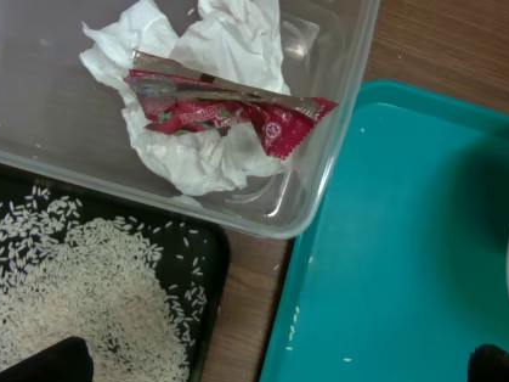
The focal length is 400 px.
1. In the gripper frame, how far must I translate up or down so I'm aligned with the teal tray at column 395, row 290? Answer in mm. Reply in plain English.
In the gripper frame, the vertical correction needed to align with the teal tray at column 395, row 290 is 124 millimetres down.
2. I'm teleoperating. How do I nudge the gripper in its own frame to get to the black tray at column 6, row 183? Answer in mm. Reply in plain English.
Using the gripper's own axes, the move from the fingertips to the black tray at column 6, row 183 is 207 millimetres left, 32 millimetres down and 205 millimetres forward.
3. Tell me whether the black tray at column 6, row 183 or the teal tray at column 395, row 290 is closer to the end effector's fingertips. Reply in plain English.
Comparing distances from the fingertips to the black tray at column 6, row 183 and to the teal tray at column 395, row 290, the shorter one belongs to the teal tray.
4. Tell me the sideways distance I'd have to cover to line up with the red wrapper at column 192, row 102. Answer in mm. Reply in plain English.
Compared with the fingertips, the red wrapper at column 192, row 102 sits off to the side by 57 millimetres left.
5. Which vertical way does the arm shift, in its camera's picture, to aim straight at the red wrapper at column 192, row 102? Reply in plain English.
In the camera picture, the jaws need to travel toward the red wrapper at column 192, row 102 by going up.
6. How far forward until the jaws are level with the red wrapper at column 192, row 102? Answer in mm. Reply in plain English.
Measured along the approach axis, the fingertips are short of the red wrapper at column 192, row 102 by 190 millimetres.
